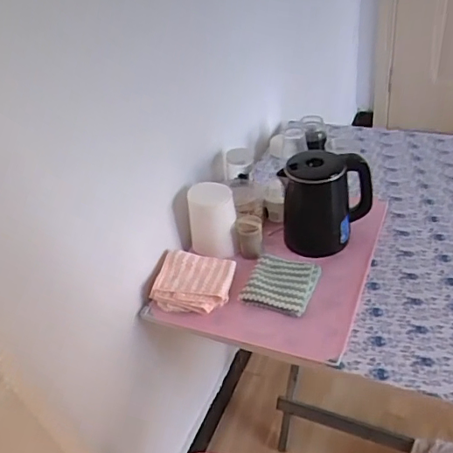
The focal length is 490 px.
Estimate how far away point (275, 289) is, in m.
0.872
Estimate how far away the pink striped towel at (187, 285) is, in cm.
88.7
